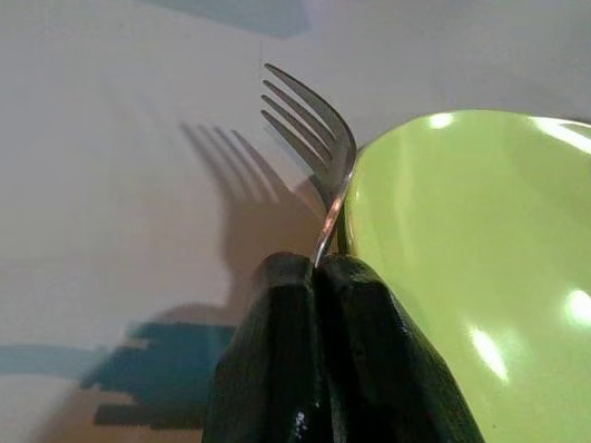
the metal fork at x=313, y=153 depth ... 155 millimetres
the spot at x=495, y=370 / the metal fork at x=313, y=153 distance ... 87 millimetres
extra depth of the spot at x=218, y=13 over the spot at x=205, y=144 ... 60 millimetres
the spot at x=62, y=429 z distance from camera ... 79 millimetres
